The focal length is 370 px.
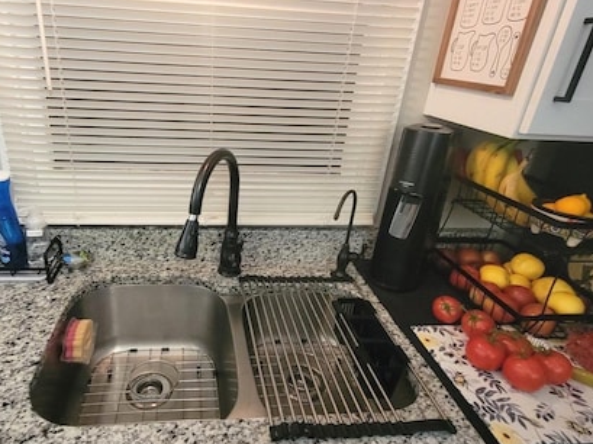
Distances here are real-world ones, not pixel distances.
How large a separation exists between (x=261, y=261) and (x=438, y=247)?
1.90 feet

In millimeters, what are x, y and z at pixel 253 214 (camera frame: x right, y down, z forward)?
(-148, -26, 1150)

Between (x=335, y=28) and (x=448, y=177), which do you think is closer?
(x=335, y=28)

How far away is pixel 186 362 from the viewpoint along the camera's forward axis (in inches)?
41.9

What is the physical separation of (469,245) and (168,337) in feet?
3.36

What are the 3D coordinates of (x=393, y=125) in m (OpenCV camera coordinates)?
(0.27, -0.29, 1.17)

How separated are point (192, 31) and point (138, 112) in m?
0.25

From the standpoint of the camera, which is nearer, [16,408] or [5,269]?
[16,408]

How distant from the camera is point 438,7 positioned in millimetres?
1080

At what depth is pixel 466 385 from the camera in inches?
34.1

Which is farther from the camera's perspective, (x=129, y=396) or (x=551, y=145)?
(x=551, y=145)

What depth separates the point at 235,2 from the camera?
911 millimetres

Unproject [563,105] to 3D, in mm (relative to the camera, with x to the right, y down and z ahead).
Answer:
(536, -244, 880)

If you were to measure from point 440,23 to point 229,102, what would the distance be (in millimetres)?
617

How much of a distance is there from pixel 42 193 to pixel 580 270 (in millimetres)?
1568

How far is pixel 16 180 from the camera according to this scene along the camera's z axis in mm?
914

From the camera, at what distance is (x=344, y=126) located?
1130 millimetres

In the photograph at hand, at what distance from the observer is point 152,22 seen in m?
0.87

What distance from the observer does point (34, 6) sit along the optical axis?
2.57 feet

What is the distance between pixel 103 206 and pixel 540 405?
114cm

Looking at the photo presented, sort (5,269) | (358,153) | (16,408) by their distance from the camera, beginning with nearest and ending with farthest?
(16,408), (5,269), (358,153)

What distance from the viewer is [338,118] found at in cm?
111

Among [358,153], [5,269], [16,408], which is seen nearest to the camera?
[16,408]
